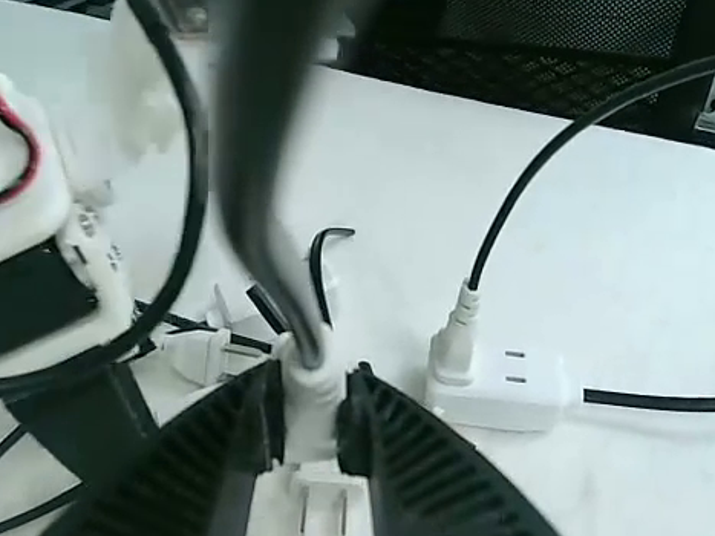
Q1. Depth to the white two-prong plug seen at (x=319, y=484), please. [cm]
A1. about 22.8 centimeters

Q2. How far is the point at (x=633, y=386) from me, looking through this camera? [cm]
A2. about 26.7 centimeters

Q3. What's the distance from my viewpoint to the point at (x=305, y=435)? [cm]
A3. about 12.6 centimeters

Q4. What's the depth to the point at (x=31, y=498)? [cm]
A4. about 22.8 centimeters

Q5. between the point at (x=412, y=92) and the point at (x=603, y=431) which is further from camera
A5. the point at (x=412, y=92)

